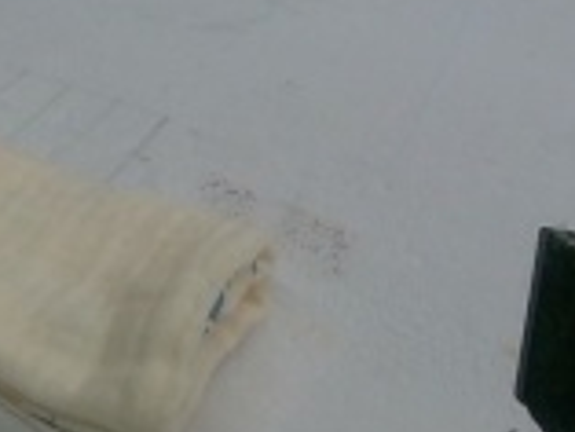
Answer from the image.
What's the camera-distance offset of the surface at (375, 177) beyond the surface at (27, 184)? 50 millimetres.
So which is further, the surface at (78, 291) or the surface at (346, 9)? The surface at (346, 9).
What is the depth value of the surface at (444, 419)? 196 millimetres.
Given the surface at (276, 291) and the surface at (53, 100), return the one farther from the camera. The surface at (53, 100).
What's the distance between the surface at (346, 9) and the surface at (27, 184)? 182 millimetres.
